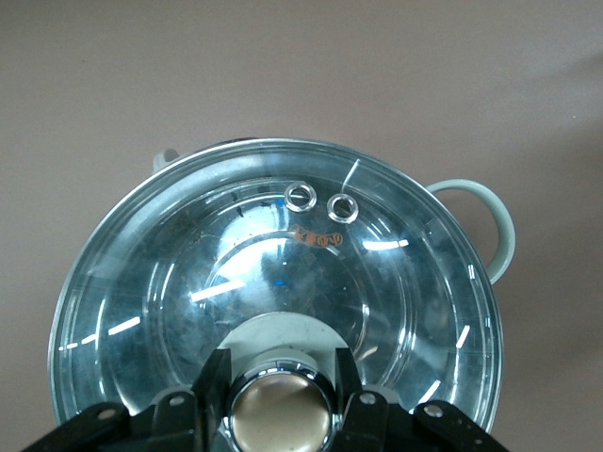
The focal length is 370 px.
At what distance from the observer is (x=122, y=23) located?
1.047 feet

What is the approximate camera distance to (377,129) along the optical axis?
331 millimetres

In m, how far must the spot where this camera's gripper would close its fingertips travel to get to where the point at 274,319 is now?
0.02

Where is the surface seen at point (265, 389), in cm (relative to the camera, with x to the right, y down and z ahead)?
(-1.5, 6.1, 13.8)

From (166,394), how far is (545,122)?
38.0 centimetres

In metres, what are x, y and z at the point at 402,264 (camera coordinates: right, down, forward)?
(0.056, 0.019, 0.207)

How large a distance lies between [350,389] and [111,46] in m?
0.35

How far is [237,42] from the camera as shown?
1.063 ft

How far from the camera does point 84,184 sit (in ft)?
1.05

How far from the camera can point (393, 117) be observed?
332 mm

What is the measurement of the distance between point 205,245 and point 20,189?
23.1 cm

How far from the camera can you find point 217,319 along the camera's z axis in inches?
8.15

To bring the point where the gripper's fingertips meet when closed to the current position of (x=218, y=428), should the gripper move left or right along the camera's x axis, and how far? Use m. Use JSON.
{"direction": "left", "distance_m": 0.024}

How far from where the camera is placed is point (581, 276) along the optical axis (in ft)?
1.13

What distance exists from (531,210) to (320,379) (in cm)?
29.7

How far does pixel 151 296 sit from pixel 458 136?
0.952 feet

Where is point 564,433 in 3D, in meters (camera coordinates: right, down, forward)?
(0.250, 0.196, 0.349)

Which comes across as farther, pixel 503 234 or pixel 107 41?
pixel 107 41

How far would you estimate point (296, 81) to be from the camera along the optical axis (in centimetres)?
32.7

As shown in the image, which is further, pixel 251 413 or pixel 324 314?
pixel 324 314

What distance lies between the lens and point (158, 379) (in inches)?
8.31

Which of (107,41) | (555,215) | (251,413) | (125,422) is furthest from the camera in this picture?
(555,215)

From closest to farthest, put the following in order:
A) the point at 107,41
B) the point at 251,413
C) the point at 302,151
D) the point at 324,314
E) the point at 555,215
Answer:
the point at 251,413, the point at 302,151, the point at 324,314, the point at 107,41, the point at 555,215

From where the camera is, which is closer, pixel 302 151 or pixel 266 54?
pixel 302 151

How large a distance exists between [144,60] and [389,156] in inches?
9.24

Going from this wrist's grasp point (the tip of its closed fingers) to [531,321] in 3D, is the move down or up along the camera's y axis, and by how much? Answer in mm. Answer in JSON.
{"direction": "down", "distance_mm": 25}

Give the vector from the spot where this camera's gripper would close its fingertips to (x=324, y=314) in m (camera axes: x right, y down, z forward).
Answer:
(0.023, -0.011, 0.057)
